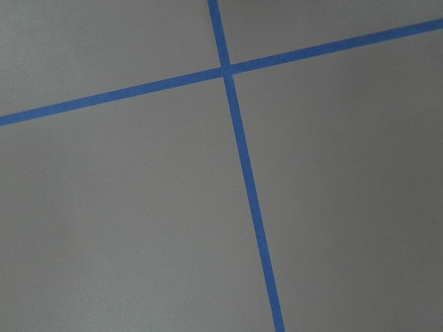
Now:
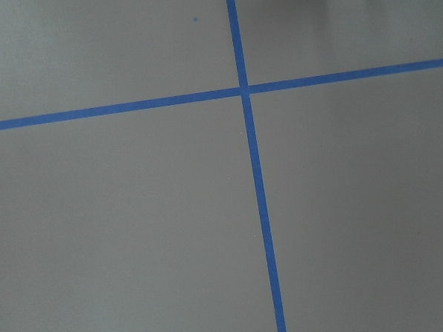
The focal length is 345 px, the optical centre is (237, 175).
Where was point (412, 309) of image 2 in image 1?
[426, 306]
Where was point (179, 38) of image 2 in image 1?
[150, 15]
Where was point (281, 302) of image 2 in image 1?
[278, 301]
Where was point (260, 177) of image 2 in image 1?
[249, 168]
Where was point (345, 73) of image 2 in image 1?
[342, 41]
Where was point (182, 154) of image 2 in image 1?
[162, 147]
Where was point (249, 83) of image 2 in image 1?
[232, 62]
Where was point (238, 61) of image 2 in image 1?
[218, 37]
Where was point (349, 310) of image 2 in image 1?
[354, 309]
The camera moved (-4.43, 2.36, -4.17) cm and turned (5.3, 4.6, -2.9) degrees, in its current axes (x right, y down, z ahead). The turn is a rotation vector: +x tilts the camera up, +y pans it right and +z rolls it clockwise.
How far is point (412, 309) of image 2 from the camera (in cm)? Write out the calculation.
Same point in image 1: (426, 306)
Lens distortion: small
With the camera's turn undone = (426, 306) rotated by (-5.3, -4.6, 2.9) degrees = (391, 347)
Disparity in y = 347 - 309 = 38 px
Pixels from centre = 347 - 175 = 172 px
Depth = (focal length * move down - pixels from centre * move ahead) / disparity = (345 * 2.36 - 172 * (-4.17)) / 38 = (814.2 - (-717.24)) / 38 = 1531.44 / 38 = 40.3 cm
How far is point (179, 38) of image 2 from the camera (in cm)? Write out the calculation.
Same point in image 1: (150, 15)
Lens distortion: small
With the camera's turn undone = (150, 15) rotated by (-5.3, -4.6, 2.9) degrees = (131, 44)
Disparity in x = 131 - 179 = -48 px
Pixels from centre = 131 - 237 = -106 px
Depth = (focal length * move right - pixels from centre * move ahead) / disparity = (345 * (-4.43) - (-106) * (-4.17)) / (-48) = (-1528.35 - 442.02) / (-48) = -1970.37 / (-48) = 41.0 cm
